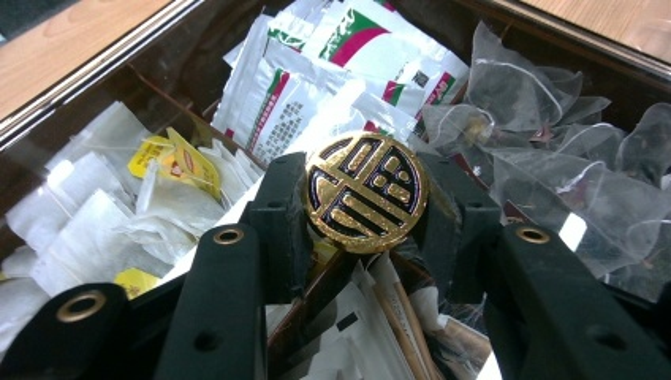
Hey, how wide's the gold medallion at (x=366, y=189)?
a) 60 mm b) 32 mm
b
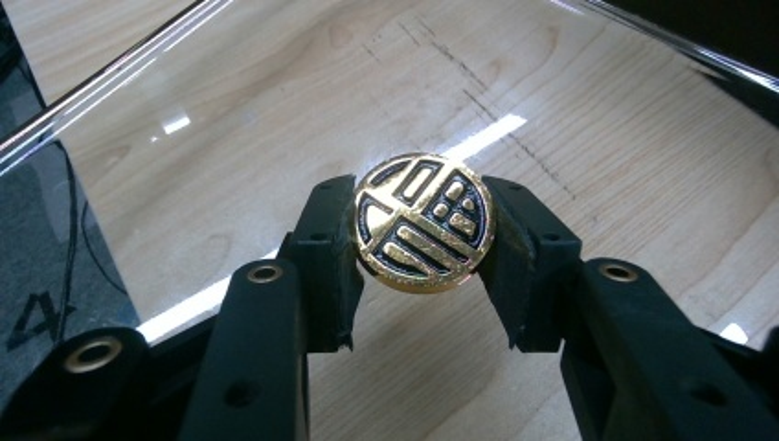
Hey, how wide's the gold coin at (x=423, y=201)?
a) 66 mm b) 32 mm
b
